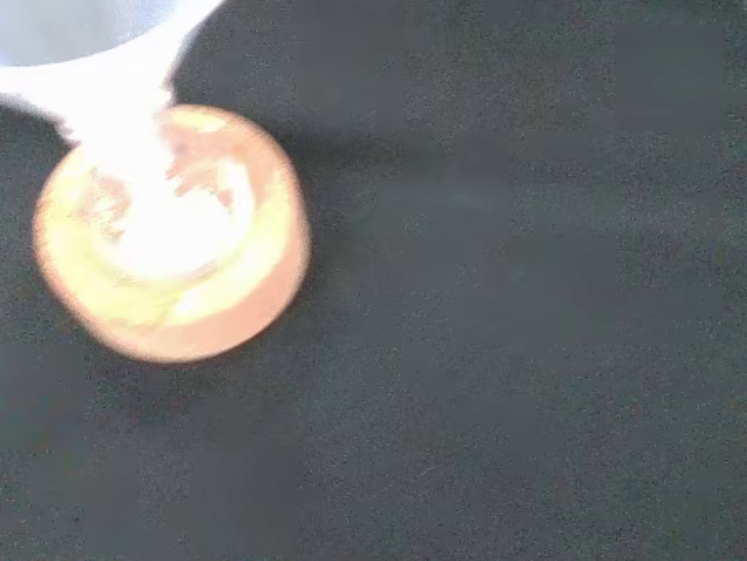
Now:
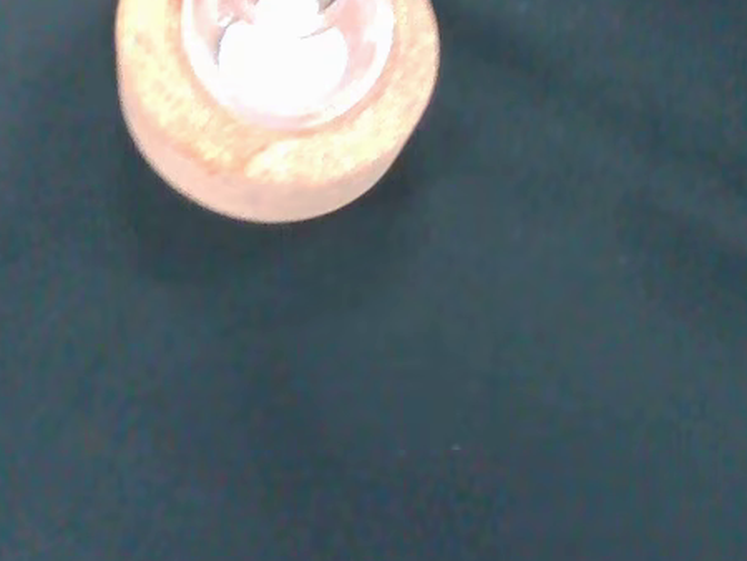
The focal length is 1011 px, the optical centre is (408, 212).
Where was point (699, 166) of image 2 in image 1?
[556, 180]
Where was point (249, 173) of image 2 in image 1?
[173, 321]
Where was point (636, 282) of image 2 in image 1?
[534, 290]
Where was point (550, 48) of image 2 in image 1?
[403, 137]
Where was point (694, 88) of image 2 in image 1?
[532, 121]
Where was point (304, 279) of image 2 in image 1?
[261, 388]
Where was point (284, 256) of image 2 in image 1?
[240, 376]
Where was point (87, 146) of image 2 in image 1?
[63, 351]
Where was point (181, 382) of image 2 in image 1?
[188, 502]
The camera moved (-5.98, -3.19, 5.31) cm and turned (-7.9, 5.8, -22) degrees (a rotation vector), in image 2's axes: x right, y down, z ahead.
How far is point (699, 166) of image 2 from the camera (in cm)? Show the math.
Same point in image 1: (556, 180)
Lens distortion: small
Without the rotation = (556, 180) rotated by (7.9, -5.8, 22) degrees = (484, 82)
Shift in x = 484 − 699 = -215 px
Pixels from centre = 484 − 408 = 76 px
Depth = (focal length × move right − pixels from centre × move ahead) ÷ shift = (1011 × (-5.98) − 76 × 5.31) ÷ (-215) = (-6045.78 − 403.56) ÷ (-215) = -6449.34 ÷ (-215) = 30.0 cm
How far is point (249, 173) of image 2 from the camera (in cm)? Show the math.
Same point in image 1: (173, 321)
Lens distortion: small
Without the rotation = (173, 321) rotated by (7.9, -5.8, 22) degrees = (66, 67)
Shift in x = 66 − 249 = -183 px
Pixels from centre = 66 − 408 = -342 px
Depth = (focal length × move right − pixels from centre × move ahead) ÷ shift = (1011 × (-5.98) − (-342) × 5.31) ÷ (-183) = (-6045.78 − (-1816.02)) ÷ (-183) = -4229.76 ÷ (-183) = 23.1 cm
